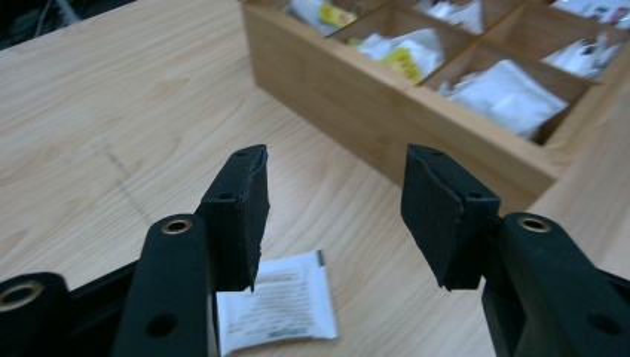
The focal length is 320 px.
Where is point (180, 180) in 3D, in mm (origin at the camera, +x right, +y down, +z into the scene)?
(-97, 1, 233)

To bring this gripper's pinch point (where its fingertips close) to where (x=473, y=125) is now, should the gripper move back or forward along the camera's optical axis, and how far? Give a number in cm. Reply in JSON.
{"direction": "forward", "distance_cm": 4.8}

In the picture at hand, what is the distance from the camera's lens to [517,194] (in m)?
0.159

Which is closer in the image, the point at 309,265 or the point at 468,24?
the point at 309,265

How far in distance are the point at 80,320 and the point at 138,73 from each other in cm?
30.3

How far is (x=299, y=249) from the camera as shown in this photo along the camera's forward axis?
200mm

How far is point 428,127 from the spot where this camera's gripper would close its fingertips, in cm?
8.8

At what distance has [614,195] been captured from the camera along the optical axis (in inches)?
8.71

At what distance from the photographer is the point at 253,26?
241mm

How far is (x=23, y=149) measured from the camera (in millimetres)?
254

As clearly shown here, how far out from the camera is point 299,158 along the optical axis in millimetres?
242

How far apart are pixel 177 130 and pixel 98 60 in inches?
5.68

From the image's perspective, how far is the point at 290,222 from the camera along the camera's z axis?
0.211 metres

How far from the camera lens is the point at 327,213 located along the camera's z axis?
214 mm

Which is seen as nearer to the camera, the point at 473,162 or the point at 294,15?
the point at 473,162

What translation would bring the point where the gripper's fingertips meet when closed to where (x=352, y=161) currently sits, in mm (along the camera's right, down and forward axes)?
(18, -15, 128)

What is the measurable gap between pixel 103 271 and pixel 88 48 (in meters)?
0.261

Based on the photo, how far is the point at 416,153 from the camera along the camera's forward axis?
0.100 m

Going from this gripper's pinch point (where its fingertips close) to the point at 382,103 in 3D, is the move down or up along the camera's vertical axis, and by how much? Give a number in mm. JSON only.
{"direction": "up", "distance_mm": 47}

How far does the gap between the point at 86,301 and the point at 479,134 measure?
0.162 meters

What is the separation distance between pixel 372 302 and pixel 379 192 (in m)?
0.074

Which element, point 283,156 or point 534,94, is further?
point 283,156

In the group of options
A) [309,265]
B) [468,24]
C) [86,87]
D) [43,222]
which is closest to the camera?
[309,265]

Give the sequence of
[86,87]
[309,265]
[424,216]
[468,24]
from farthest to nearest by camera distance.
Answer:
[86,87] > [468,24] > [309,265] > [424,216]

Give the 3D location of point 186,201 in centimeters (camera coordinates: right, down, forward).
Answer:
(-8.9, 1.6, 22.2)

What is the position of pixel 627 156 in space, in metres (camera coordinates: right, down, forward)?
(0.235, -0.017, 0.241)

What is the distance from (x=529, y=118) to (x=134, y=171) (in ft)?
0.850
